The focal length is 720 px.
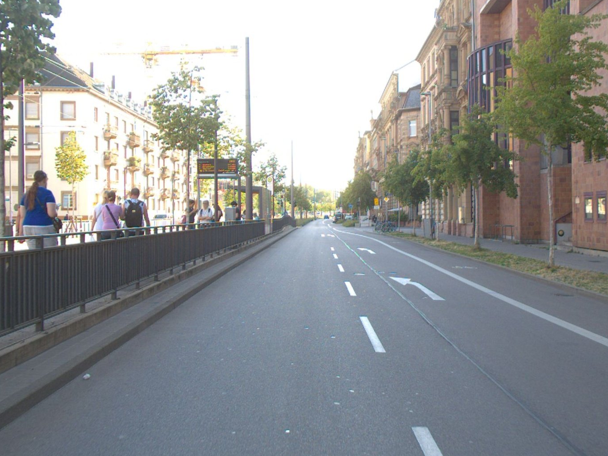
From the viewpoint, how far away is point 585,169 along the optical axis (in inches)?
1012

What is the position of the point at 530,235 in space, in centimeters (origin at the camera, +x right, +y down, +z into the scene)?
(1098, 35, 3457)

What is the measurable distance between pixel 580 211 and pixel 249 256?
1230 centimetres

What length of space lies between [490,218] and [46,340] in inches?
1503

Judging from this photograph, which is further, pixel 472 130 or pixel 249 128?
pixel 249 128

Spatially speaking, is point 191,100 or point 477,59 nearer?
point 191,100

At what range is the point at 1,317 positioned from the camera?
6.55 metres

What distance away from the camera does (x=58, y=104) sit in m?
79.8

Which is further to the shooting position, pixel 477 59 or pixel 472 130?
pixel 477 59

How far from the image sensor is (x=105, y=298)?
34.1 ft

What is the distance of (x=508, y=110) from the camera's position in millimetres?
19956

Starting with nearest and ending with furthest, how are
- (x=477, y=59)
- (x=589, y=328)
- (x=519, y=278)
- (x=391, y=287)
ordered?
1. (x=589, y=328)
2. (x=391, y=287)
3. (x=519, y=278)
4. (x=477, y=59)

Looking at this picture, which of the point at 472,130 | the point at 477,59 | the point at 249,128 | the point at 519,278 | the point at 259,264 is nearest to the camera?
the point at 519,278

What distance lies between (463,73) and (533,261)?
25.9 metres

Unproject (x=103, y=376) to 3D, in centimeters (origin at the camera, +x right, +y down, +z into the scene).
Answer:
(-189, 134, 687)

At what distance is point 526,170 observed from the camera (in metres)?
34.5

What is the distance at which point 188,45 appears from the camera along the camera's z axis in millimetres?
20415

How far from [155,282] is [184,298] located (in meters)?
0.69

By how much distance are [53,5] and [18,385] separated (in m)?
4.50

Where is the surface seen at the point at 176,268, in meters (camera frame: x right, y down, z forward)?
(-2.81, 0.86, 15.94)

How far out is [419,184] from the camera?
162 feet

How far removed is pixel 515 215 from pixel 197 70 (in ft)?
66.7

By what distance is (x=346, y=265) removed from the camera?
22160mm
